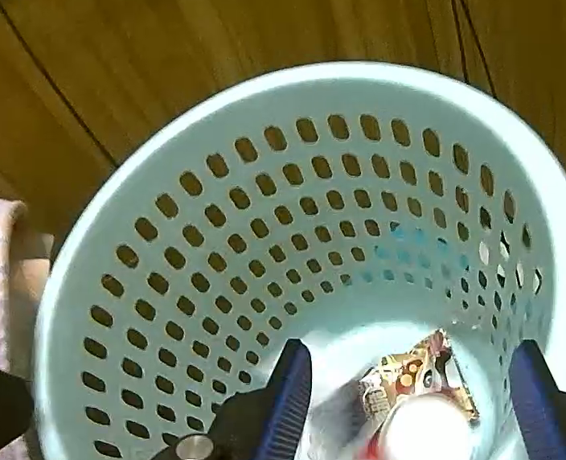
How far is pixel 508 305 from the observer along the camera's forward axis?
25.9 cm

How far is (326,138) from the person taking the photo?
0.988 ft

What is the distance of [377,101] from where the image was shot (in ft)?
0.862

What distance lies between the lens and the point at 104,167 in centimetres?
51.0

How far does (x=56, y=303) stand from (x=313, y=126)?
182 millimetres

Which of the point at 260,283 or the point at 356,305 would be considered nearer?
the point at 260,283

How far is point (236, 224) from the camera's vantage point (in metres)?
0.346

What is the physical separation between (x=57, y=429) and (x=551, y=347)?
21.2 centimetres

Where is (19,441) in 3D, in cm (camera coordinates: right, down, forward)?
(-12.3, 8.8, 18.4)

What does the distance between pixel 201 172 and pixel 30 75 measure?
24.2 centimetres

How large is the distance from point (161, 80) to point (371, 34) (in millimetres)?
242

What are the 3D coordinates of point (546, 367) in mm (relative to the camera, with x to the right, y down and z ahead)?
(56, 30, 93)

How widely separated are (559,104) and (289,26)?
1.036 ft

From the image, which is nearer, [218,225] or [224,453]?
[224,453]

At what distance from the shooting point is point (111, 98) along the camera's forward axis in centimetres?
46.6

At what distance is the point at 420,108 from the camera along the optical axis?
0.801ft

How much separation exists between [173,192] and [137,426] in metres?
0.143

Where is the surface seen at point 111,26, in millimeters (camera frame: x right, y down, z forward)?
(-170, -184, 418)

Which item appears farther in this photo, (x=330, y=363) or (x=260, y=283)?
(x=330, y=363)

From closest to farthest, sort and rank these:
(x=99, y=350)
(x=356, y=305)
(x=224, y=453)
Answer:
1. (x=224, y=453)
2. (x=99, y=350)
3. (x=356, y=305)

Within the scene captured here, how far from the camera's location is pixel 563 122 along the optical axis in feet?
1.635

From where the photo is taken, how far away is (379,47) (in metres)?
0.549

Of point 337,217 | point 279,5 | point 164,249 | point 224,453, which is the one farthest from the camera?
point 279,5
